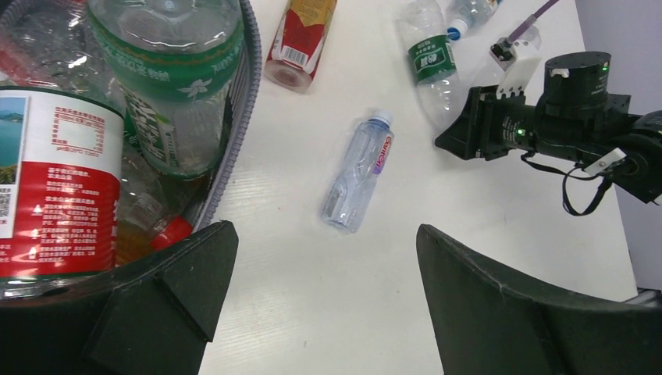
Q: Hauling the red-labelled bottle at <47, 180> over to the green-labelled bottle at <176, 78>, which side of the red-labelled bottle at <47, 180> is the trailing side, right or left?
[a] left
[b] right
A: [a] left
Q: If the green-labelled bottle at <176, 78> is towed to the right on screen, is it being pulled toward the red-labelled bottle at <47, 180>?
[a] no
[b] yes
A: [a] no
